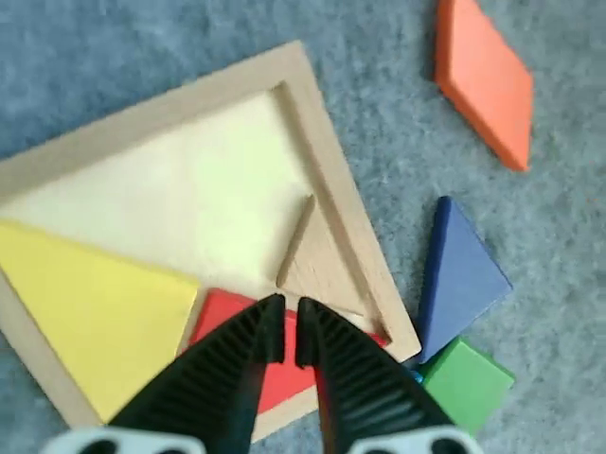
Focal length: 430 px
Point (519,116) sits 16 cm from the camera.
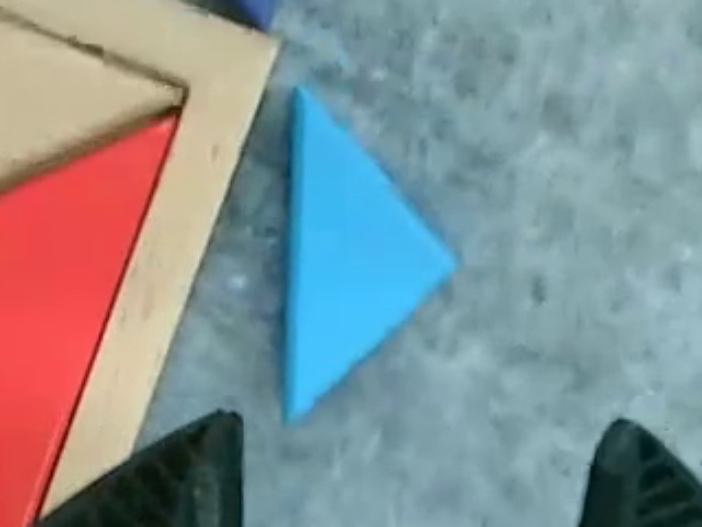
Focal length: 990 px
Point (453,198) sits 15 cm from the camera.
